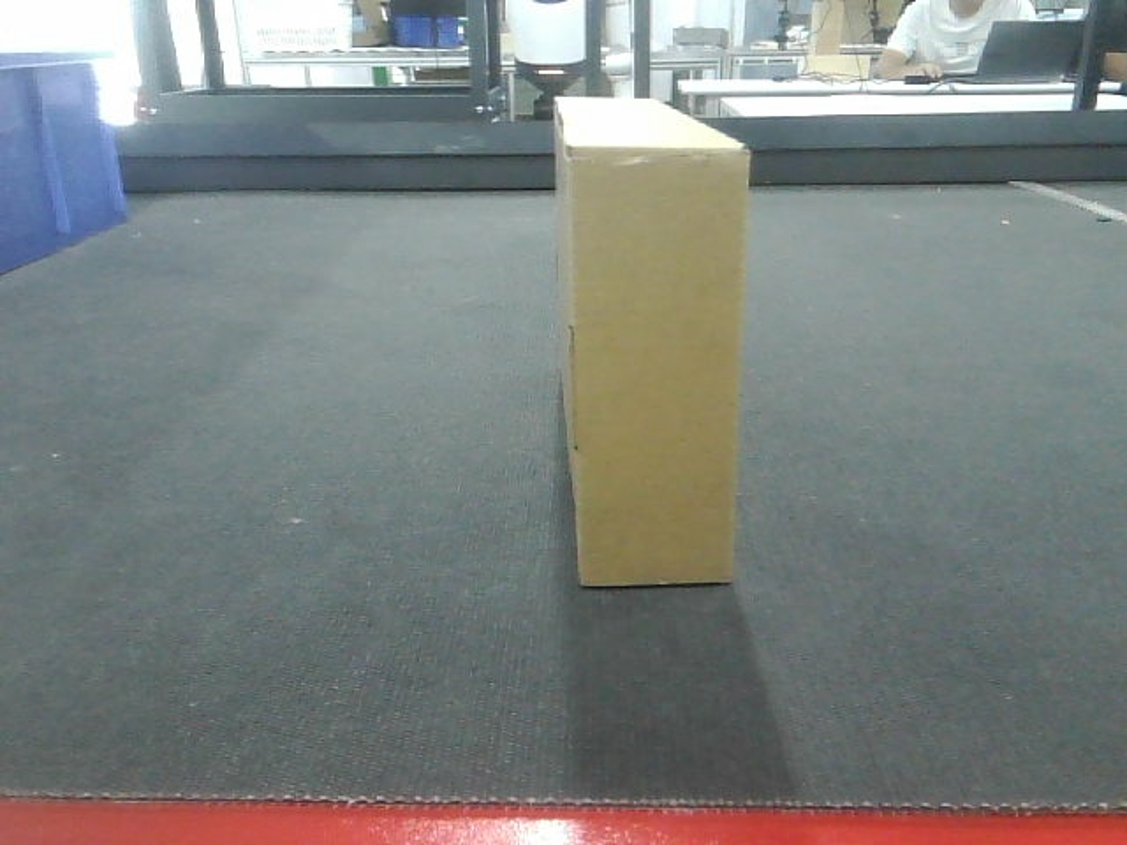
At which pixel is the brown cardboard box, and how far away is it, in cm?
(654, 191), 25.6 cm
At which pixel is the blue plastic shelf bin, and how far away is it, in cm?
(62, 173), 79.9 cm
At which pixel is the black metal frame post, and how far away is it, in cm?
(485, 99), 177.4 cm
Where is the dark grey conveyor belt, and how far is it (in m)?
(287, 500), 0.389 m
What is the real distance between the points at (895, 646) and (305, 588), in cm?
20.9
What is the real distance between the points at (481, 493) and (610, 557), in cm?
10.5
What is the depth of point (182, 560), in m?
0.345
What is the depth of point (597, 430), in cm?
28.5
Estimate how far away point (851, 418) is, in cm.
45.2
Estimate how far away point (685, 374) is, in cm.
27.7
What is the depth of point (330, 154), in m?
1.040
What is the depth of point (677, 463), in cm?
28.9
